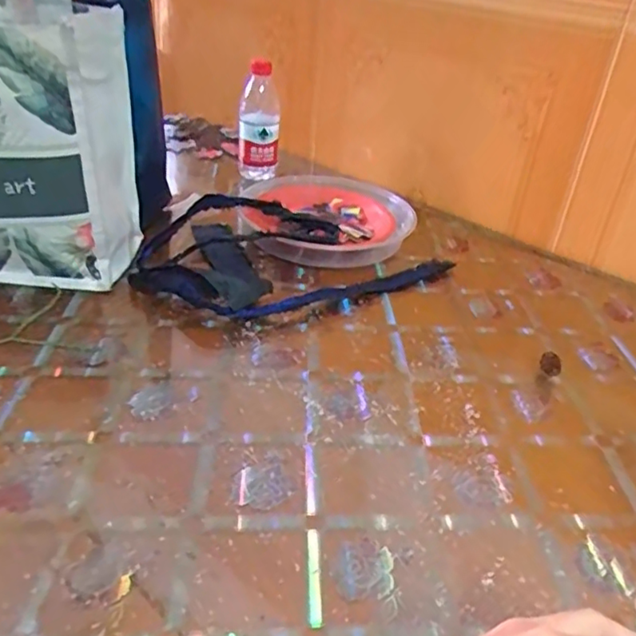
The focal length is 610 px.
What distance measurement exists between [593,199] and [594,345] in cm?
22.4

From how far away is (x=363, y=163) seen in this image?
1139mm

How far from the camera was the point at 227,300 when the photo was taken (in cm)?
62.9

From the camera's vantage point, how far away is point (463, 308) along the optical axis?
2.233 ft

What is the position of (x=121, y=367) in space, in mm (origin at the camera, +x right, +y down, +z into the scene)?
(-178, 45, 550)

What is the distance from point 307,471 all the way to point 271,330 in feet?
0.65

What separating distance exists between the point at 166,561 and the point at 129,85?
1.614 feet

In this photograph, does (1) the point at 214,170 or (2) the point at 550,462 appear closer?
(2) the point at 550,462

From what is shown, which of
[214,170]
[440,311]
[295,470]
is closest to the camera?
[295,470]

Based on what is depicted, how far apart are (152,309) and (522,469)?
0.39m

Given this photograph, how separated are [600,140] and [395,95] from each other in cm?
42.3

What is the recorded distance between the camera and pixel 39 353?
21.78 inches

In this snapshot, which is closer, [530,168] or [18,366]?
[18,366]

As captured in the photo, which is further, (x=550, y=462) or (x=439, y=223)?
(x=439, y=223)

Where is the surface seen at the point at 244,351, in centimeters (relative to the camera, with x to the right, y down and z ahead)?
(-7.1, 3.2, 58.2)

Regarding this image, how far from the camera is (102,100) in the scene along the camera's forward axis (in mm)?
614

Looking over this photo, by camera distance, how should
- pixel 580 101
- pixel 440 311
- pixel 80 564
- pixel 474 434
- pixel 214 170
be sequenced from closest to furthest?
pixel 80 564
pixel 474 434
pixel 440 311
pixel 580 101
pixel 214 170

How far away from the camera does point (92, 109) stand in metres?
0.60

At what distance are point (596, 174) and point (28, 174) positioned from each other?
25.55 inches

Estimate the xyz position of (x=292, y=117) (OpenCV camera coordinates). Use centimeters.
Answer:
(-4.6, -35.1, 106.4)

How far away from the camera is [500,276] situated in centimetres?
76.0

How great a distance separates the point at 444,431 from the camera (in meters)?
0.52

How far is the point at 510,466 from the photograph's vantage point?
19.14 inches
